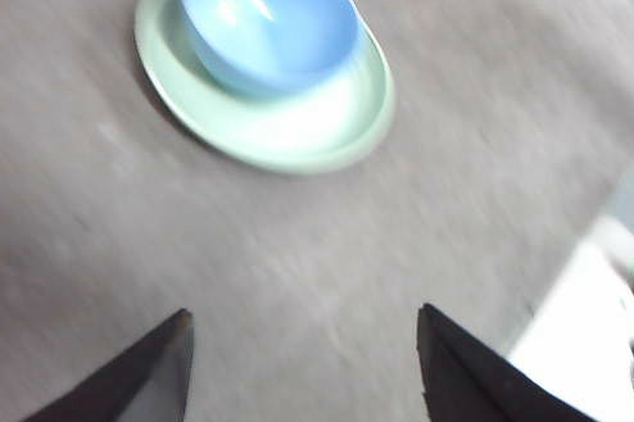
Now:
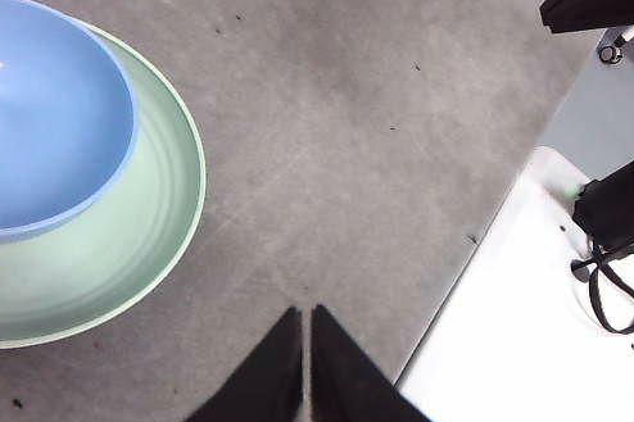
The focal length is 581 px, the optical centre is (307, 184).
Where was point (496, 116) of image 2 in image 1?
[559, 184]
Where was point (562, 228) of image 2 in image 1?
[623, 305]
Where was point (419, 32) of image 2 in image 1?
[485, 97]
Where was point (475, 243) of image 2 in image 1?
[530, 312]
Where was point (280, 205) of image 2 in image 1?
[338, 262]
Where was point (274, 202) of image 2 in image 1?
[333, 258]
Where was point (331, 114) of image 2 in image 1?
[393, 175]
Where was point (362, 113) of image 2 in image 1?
[424, 175]
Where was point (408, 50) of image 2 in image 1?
[473, 115]
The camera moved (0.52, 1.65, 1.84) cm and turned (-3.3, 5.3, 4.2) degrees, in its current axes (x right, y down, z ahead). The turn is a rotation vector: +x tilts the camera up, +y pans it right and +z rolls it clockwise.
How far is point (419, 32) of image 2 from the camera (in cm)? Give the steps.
In image 1: (485, 97)
Lens distortion: small
Corrected for the turn = (485, 97) rotated by (3.3, -5.3, -4.2) degrees = (421, 54)
Shift in y = 54 - 32 = 22 px
Pixels from centre = 54 - 184 = -130 px
Depth = (focal length × move down - pixels from centre × move ahead) / shift = (581 × 1.65 - (-130) × 1.84) / 22 = (958.65 - (-239.2)) / 22 = 1197.85 / 22 = 54.4 cm
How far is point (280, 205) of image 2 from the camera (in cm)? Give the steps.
In image 1: (338, 262)
Lens distortion: small
Corrected for the turn = (338, 262) rotated by (3.3, -5.3, -4.2) degrees = (289, 228)
Shift in y = 228 - 205 = 23 px
Pixels from centre = 228 - 184 = 44 px
Depth = (focal length × move down - pixels from centre × move ahead) / shift = (581 × 1.65 - 44 × 1.84) / 23 = (958.65 - 80.96) / 23 = 877.69 / 23 = 38.2 cm
